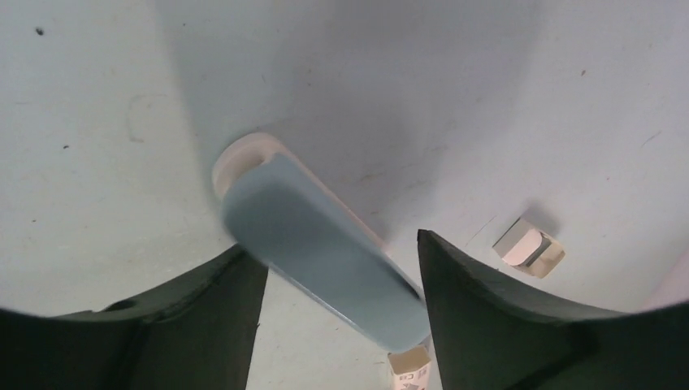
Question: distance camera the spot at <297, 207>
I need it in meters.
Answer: 0.112 meters

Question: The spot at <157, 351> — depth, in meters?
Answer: 0.061 meters

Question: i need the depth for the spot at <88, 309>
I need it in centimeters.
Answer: 13.7 centimeters

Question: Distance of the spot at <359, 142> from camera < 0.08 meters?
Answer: no

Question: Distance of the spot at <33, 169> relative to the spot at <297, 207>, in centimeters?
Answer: 8.0 centimeters

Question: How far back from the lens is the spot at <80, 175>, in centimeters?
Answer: 11.0 centimeters

